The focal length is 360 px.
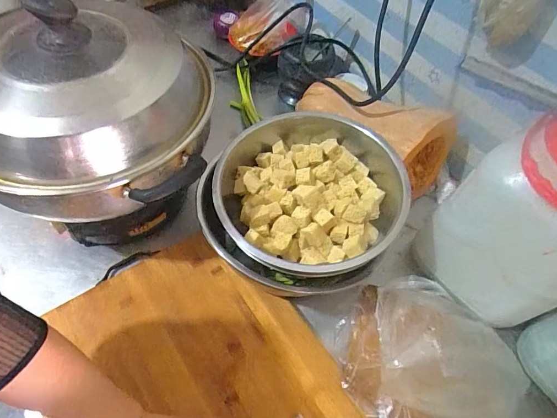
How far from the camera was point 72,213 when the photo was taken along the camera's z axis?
42.4 cm

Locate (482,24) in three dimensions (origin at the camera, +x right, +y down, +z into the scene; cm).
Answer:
(28.3, -25.8, 52.6)

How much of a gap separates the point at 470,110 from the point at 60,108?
600 mm

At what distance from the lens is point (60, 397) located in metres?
0.354

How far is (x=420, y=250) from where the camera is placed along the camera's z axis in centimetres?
61.5

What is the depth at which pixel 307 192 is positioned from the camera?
51.7 centimetres

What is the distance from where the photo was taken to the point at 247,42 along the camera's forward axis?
0.862 metres

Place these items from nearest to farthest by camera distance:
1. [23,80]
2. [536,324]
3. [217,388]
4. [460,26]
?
1. [23,80]
2. [217,388]
3. [536,324]
4. [460,26]

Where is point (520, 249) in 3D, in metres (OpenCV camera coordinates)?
(0.288, 0.048, 0.452)

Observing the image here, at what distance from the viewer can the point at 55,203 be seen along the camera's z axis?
0.402 meters

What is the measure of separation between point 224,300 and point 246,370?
0.106 metres

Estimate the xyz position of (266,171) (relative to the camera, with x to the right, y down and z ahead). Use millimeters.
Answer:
(-20, -57, 554)

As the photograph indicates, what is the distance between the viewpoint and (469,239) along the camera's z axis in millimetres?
518

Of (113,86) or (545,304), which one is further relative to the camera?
(545,304)

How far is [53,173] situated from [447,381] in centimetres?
52.7

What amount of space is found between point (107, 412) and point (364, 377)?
0.323 meters

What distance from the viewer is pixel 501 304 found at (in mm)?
500

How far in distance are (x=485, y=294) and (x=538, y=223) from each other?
0.415 ft

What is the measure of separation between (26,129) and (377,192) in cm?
45.6

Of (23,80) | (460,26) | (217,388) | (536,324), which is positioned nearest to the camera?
(23,80)

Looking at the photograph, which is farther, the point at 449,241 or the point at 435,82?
the point at 435,82

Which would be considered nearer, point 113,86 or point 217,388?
point 113,86

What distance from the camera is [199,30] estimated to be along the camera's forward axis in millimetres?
1045
